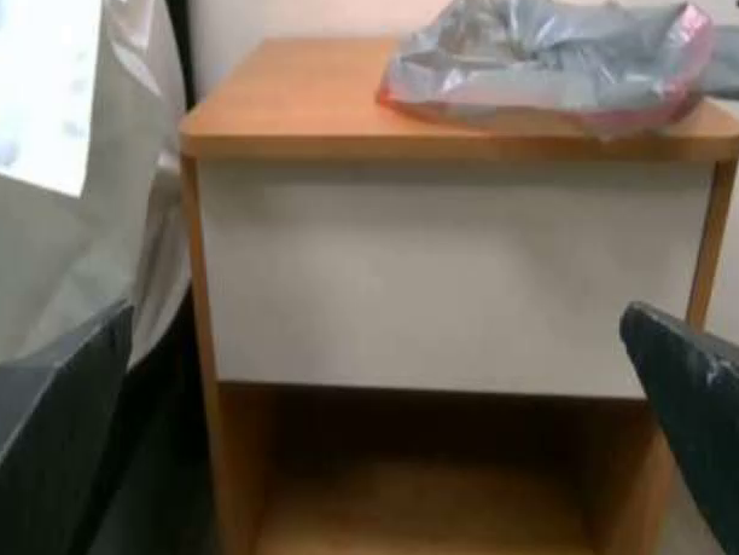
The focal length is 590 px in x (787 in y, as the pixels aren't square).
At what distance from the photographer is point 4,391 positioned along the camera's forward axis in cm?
8.7

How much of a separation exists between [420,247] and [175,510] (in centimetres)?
48.0

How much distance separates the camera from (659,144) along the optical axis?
0.389m

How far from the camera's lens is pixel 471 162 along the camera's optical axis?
16.30 inches

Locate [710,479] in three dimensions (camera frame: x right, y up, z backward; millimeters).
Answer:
(57, -25, -101)

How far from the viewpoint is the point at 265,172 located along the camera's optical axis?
426 mm

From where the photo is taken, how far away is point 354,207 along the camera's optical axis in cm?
43.2

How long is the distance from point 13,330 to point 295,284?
0.226 m

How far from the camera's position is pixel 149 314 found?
497 millimetres

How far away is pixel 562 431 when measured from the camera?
0.770 meters

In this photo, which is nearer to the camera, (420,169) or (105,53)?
(105,53)

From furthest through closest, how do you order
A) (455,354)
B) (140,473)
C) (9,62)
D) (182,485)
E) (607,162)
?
(182,485)
(140,473)
(455,354)
(607,162)
(9,62)

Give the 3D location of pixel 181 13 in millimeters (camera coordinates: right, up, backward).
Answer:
(-224, 235, -693)

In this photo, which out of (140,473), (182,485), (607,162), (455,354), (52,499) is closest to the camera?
(52,499)

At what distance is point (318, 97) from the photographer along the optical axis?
47.9 cm

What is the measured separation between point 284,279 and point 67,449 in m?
0.363

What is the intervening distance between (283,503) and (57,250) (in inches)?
18.19

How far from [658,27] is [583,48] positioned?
0.061 meters

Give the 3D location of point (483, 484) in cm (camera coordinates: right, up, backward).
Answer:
(13.5, -18.6, -70.9)

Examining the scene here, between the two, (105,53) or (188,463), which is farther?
(188,463)

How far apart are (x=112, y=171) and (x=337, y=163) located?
6.77 inches

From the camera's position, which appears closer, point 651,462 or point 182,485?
point 651,462

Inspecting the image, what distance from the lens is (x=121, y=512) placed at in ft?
1.946
